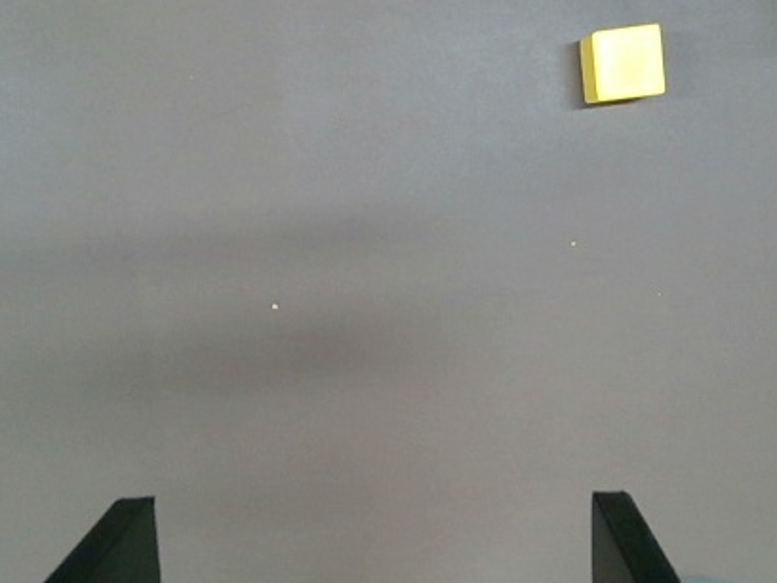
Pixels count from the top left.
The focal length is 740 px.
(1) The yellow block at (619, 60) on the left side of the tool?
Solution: Nope
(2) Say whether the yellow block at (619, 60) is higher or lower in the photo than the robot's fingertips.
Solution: In the photo, the yellow block at (619, 60) appears higher than the robot's fingertips.
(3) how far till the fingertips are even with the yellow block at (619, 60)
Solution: Around 15 inches to go.
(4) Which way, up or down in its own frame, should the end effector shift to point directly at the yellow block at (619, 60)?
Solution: It's up.
